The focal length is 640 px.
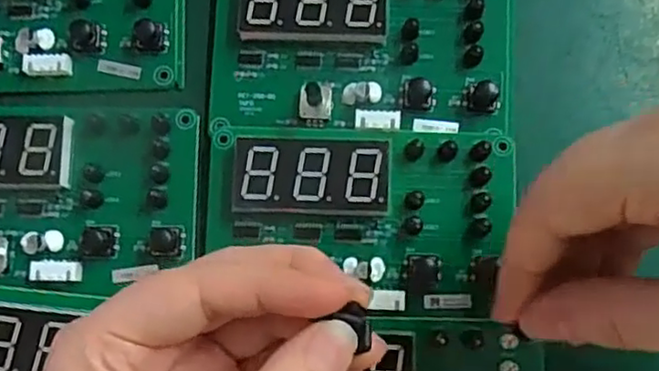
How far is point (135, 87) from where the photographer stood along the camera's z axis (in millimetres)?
268

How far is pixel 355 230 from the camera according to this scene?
0.826 ft

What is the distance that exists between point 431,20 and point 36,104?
165 millimetres

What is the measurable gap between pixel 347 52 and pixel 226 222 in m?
0.085

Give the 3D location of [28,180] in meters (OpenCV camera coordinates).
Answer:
(-0.118, -0.002, 0.253)

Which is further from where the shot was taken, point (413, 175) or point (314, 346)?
point (413, 175)

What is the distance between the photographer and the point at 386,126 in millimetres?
256

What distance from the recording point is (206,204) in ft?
0.845

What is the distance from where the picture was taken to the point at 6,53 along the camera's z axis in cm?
27.0

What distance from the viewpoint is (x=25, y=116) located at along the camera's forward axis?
257 millimetres

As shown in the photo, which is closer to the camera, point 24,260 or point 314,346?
point 314,346

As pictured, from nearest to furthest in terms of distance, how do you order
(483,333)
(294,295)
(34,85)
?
(294,295), (483,333), (34,85)

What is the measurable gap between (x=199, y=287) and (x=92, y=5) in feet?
0.518

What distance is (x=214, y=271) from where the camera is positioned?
0.178 meters

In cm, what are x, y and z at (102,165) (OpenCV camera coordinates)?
(-9.1, -0.8, 25.9)

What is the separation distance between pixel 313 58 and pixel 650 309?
0.519 ft

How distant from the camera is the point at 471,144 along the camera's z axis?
258mm

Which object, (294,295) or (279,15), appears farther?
(279,15)

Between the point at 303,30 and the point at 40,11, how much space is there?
0.371 ft

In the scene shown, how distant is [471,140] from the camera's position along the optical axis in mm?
258

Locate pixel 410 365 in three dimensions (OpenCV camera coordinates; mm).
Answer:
(29, 66, 232)

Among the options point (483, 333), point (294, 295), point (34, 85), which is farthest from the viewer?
point (34, 85)
